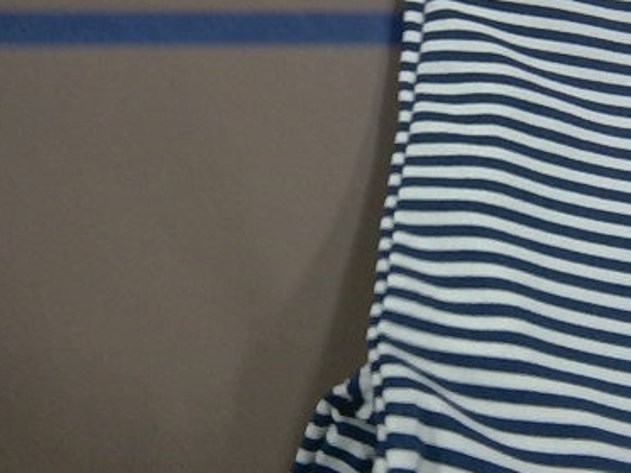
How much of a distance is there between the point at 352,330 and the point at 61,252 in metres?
0.078

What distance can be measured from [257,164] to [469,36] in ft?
0.239

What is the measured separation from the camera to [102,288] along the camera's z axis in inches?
8.04

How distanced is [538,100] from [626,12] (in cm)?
4.1

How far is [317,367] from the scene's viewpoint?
204 mm

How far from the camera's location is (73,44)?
0.704 feet

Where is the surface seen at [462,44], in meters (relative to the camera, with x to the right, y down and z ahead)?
(0.043, -0.056, 0.225)

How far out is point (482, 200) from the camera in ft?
0.700

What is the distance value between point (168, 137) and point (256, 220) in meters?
0.033

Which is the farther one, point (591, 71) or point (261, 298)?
point (591, 71)

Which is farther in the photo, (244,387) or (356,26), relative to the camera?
(356,26)

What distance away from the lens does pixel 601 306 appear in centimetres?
21.1

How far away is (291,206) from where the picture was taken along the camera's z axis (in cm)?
21.1

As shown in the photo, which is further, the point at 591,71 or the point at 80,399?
the point at 591,71

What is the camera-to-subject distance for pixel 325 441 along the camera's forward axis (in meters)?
0.199

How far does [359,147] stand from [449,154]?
2.5 centimetres

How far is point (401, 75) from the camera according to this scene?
0.221 meters

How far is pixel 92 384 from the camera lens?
0.201 meters

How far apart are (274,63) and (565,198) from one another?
0.292ft

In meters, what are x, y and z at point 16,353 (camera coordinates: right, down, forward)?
(-0.075, 0.030, 0.201)

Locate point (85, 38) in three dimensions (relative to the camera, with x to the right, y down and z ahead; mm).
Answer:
(-64, -55, 215)
